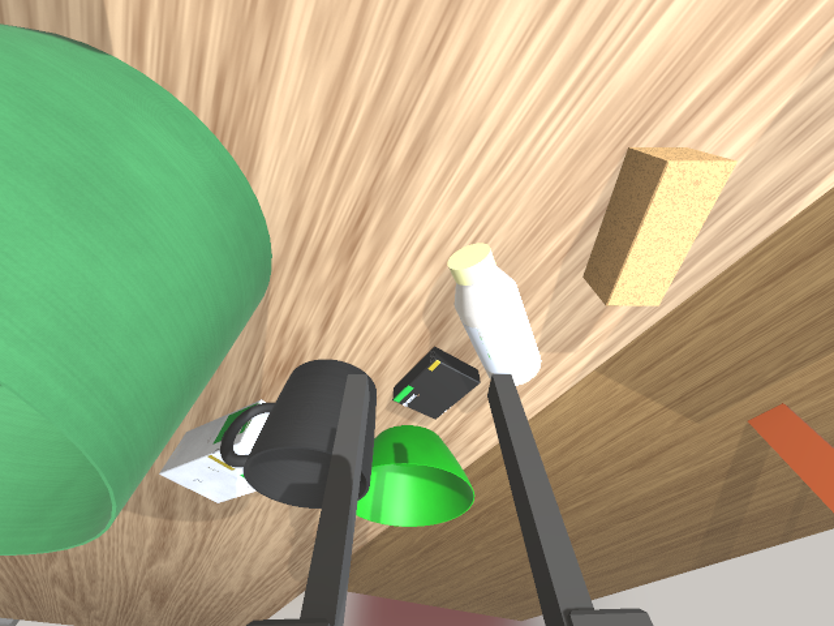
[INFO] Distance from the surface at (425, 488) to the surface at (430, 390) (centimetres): 17.5 centimetres
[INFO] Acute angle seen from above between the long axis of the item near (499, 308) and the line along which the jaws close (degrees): 64°
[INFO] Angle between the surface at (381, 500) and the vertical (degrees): 25°
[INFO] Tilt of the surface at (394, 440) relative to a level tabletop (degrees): 62°
